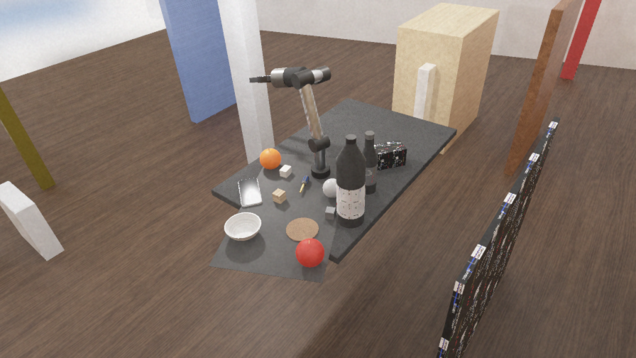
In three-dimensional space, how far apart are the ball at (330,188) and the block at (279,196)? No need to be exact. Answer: About 0.2 m apart.
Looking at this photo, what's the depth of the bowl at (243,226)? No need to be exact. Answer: Maybe 1.3 m.
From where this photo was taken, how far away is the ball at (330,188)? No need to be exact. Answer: The depth is 1.3 m.
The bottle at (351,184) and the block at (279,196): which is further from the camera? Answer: The block sits farther back.
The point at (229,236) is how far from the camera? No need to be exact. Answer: Somewhere near 1.2 m.
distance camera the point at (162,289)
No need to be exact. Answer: It's 2.0 m away.
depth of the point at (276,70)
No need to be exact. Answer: 1.5 m.
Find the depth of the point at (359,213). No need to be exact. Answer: Roughly 1.2 m from the viewpoint.
